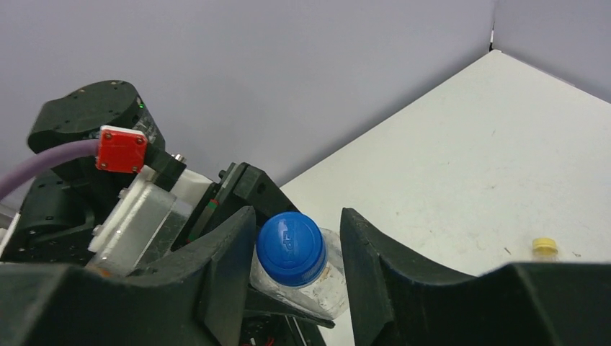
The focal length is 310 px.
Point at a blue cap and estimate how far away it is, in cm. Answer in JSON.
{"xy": [291, 249], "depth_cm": 13.4}
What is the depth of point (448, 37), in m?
0.701
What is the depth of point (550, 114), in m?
0.628
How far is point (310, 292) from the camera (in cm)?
19.8
